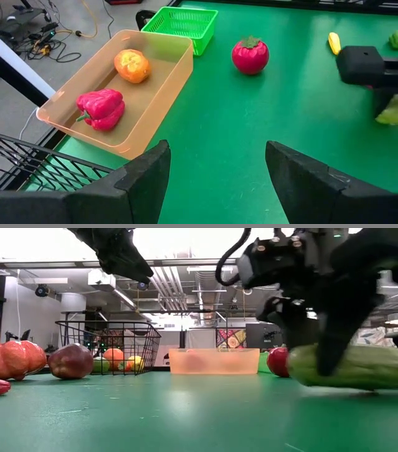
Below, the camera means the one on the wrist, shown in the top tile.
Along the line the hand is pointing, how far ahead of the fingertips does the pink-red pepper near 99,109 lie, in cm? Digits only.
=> 22
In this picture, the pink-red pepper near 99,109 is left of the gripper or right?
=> left
